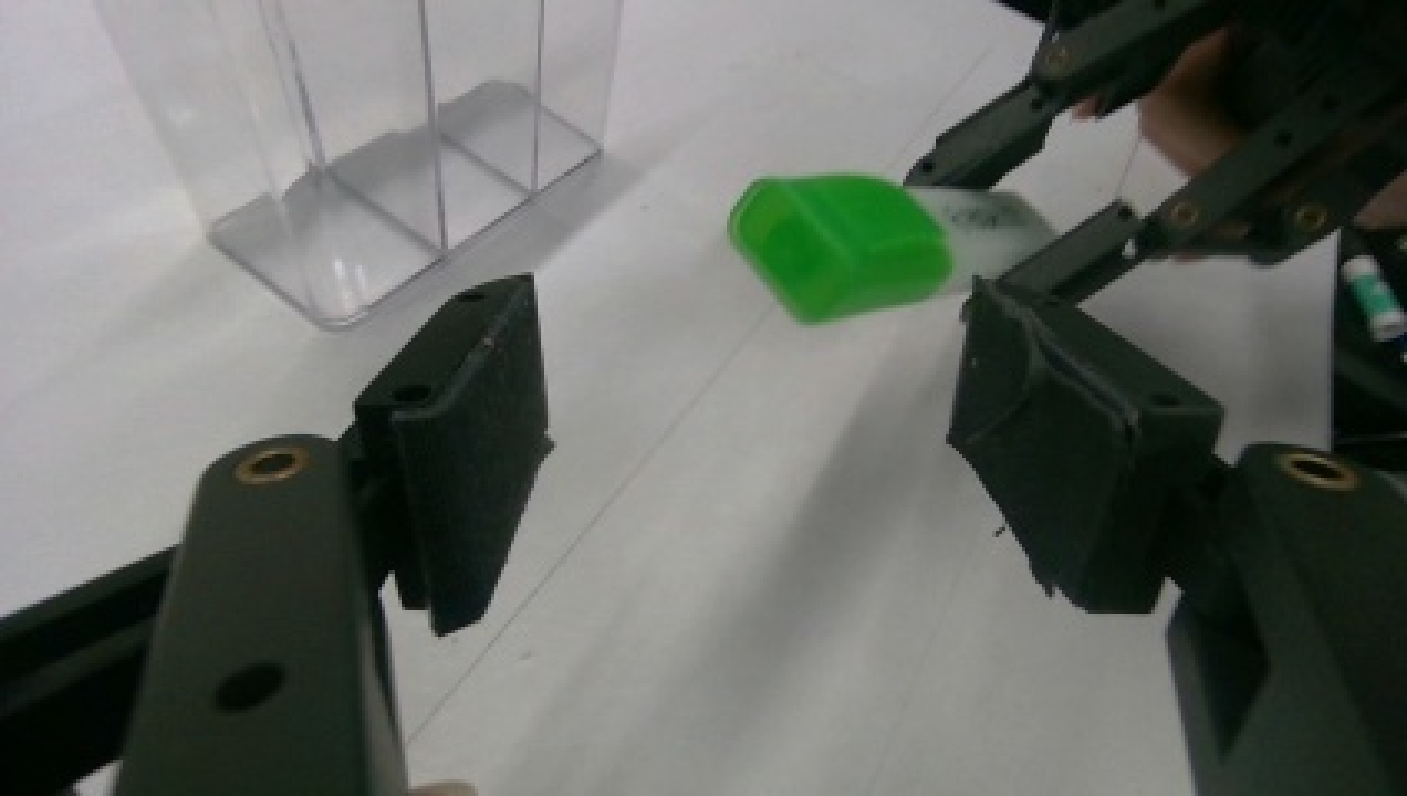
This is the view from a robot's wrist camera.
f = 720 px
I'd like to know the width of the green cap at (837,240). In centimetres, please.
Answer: Approx. 2.4 cm.
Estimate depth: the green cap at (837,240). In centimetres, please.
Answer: Approx. 11.4 cm.
